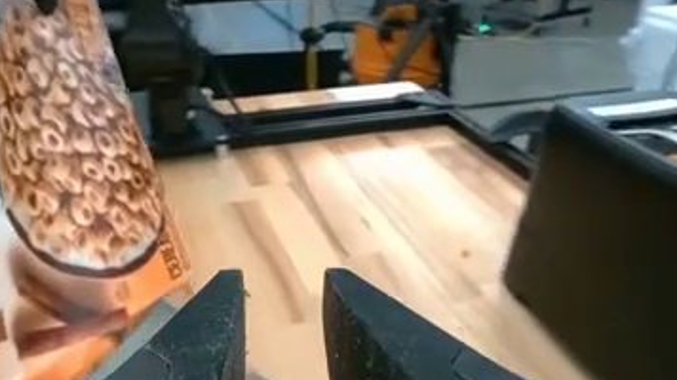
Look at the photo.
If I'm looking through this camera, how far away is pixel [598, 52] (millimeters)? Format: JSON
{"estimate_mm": 3983}
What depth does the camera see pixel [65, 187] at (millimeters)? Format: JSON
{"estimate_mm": 278}
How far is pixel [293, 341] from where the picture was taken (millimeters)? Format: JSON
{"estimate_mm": 461}
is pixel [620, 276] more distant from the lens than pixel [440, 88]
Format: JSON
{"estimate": false}
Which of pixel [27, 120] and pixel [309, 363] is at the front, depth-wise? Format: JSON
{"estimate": "pixel [27, 120]"}
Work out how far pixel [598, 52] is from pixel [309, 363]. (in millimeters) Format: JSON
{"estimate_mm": 3975}
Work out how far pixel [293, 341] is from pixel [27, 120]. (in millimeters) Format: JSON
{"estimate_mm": 267}
